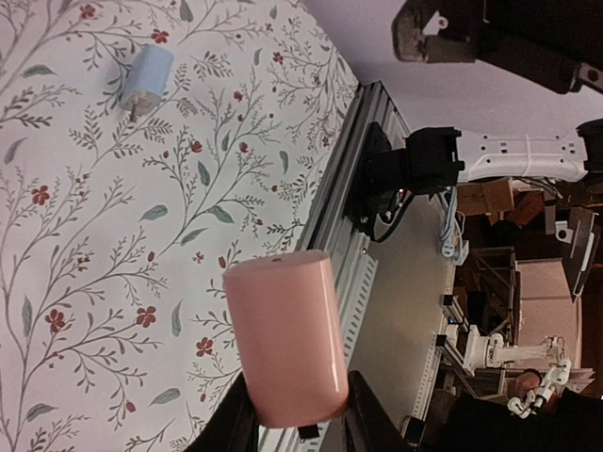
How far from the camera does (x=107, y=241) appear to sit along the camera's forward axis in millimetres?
211

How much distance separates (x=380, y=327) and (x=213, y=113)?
404 millimetres

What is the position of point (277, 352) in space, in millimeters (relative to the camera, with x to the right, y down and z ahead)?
(-5, 30, 70)

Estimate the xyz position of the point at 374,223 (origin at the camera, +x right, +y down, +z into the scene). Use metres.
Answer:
(0.116, 0.004, 0.487)

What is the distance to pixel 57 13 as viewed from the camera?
0.570ft

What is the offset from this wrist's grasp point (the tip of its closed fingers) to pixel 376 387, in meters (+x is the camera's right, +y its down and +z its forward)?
(0.129, 0.225, 0.384)

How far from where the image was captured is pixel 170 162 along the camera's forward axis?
25.7cm

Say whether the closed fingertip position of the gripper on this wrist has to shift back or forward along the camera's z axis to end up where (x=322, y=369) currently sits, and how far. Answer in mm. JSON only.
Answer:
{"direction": "back", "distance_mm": 22}

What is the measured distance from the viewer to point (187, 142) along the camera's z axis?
270mm

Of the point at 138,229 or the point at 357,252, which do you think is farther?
the point at 357,252

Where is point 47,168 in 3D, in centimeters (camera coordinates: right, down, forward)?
(-17.9, -3.8, 17.8)

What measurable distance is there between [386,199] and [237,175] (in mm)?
295

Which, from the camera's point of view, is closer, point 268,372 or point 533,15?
point 268,372

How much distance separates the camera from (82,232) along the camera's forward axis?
0.645 feet

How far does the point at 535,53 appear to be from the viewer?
10.6 cm

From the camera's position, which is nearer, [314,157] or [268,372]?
[268,372]

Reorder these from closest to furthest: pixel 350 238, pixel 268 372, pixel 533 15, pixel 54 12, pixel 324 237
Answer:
pixel 268 372 → pixel 533 15 → pixel 54 12 → pixel 324 237 → pixel 350 238

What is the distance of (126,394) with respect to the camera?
203 mm

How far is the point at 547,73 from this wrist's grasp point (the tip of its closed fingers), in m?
0.168

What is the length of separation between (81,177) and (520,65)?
283mm

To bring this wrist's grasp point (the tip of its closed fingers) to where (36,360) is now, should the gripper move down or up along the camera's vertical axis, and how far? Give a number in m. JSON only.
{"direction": "down", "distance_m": 0.044}

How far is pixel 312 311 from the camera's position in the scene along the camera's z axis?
0.070 meters

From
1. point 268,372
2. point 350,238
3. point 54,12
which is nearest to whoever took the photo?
point 268,372

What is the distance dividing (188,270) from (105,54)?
20.1 cm

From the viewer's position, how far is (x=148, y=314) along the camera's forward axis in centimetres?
22.9

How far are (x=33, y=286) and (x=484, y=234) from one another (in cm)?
433.6

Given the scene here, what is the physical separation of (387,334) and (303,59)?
455mm
